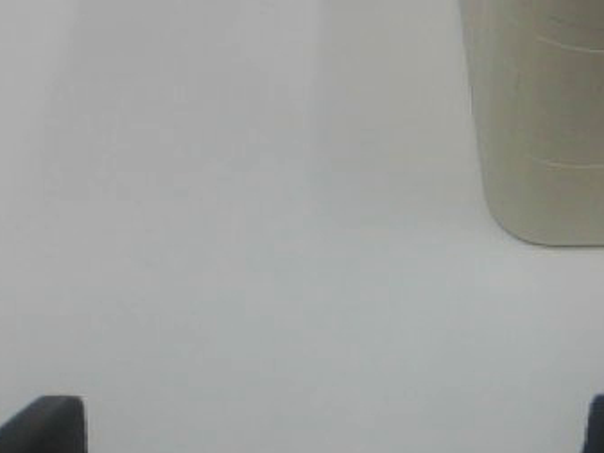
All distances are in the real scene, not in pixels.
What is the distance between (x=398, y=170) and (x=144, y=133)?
12.5 cm

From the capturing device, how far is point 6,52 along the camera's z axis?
0.477 metres

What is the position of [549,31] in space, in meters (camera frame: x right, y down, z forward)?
(0.085, -0.067, 0.307)

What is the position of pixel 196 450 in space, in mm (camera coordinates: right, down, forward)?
(-39, 84, 338)

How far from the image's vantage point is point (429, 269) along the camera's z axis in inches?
15.26

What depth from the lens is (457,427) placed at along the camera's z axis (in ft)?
1.120

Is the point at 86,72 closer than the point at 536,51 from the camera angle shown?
No

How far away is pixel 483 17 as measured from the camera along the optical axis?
36.9 cm

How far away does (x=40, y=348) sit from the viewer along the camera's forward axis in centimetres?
36.6

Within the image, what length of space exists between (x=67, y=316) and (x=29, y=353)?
0.021m

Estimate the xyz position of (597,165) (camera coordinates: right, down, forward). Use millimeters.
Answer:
(116, -24, 349)

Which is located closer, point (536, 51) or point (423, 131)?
point (536, 51)

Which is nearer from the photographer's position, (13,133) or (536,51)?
(536,51)

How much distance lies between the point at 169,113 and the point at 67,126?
1.95 inches

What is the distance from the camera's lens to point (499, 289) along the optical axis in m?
0.380

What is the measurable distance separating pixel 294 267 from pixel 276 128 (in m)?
0.085

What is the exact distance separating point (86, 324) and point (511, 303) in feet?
0.581

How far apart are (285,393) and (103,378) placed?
0.072 meters

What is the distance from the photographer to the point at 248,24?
0.490m

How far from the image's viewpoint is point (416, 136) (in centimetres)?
43.6

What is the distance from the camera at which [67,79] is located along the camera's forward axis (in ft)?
1.521
